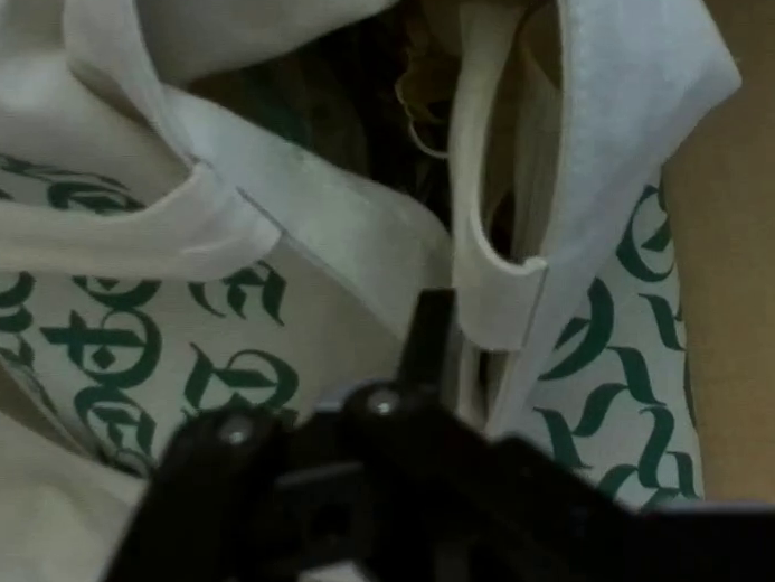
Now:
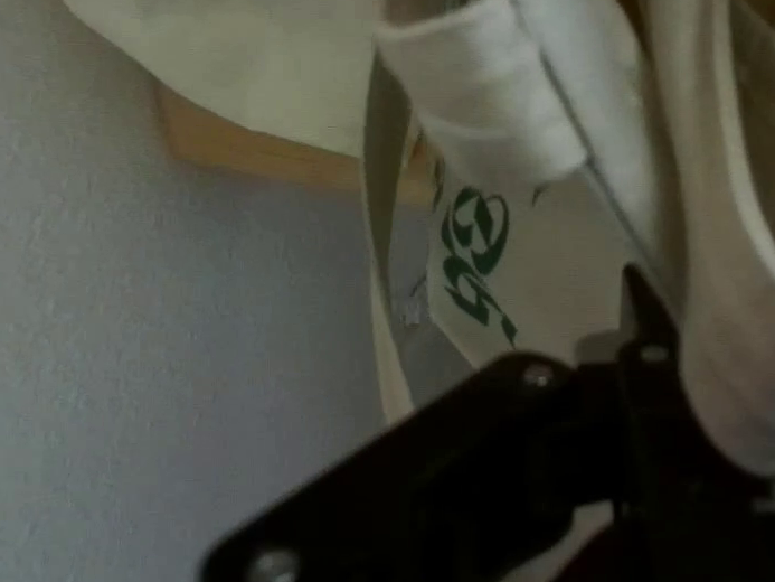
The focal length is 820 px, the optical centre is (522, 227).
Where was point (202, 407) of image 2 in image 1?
out of view
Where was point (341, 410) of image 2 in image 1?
out of view
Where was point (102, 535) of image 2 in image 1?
out of view
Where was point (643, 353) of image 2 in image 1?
on the gripper
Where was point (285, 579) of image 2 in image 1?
on the gripper
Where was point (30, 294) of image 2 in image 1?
out of view
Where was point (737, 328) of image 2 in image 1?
on the gripper
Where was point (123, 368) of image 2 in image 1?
out of view
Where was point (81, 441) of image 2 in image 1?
out of view
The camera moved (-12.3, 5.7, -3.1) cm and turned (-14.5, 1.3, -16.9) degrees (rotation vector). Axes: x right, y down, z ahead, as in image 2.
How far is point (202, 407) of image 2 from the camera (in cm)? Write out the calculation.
Same point in image 1: out of view, so can't triangulate
Depth ≈ 66.1 cm
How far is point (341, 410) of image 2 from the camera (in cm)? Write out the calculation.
Same point in image 1: out of view, so can't triangulate
Depth ≈ 86.9 cm
